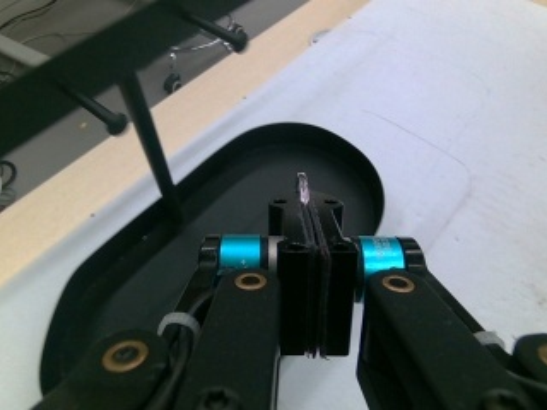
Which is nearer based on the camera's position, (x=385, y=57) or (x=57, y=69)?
(x=57, y=69)

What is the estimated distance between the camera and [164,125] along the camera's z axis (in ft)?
1.346

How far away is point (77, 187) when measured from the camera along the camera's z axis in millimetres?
358

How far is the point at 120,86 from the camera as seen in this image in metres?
0.184

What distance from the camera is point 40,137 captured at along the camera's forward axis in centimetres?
125.5

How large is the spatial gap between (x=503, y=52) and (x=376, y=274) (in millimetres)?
503

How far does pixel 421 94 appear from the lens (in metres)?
0.414

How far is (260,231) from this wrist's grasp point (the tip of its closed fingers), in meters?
0.207

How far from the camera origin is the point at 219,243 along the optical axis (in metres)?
0.089

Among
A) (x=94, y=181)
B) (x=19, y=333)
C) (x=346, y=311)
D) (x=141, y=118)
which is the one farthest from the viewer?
(x=94, y=181)

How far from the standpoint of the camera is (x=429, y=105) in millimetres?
406

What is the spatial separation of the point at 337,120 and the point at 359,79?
0.237ft

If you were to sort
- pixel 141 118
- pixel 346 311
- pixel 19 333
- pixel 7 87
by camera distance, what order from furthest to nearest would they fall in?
pixel 19 333 > pixel 141 118 > pixel 7 87 > pixel 346 311

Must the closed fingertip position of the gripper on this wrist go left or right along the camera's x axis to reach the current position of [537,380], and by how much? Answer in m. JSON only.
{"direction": "right", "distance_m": 0.029}

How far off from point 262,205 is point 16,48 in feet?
5.241

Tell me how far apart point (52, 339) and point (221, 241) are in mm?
223

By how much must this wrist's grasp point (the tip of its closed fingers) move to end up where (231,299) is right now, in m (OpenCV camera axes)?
(-0.015, 0.009, -0.049)

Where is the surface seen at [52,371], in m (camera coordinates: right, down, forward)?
(-0.147, 0.111, 0.242)

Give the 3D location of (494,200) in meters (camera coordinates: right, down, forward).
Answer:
(0.202, -0.004, 0.341)

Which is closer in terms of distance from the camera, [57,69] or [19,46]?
[57,69]

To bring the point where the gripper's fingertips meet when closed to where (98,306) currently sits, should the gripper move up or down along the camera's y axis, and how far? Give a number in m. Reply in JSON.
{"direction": "down", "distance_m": 0.071}

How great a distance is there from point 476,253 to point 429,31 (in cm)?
31.1

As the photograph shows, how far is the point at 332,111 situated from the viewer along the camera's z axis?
15.67 inches

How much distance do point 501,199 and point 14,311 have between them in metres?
0.425

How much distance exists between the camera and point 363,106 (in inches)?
15.85

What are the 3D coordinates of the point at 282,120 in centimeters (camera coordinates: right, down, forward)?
(1.0, -8.9, 39.1)

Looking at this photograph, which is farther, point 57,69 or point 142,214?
point 142,214
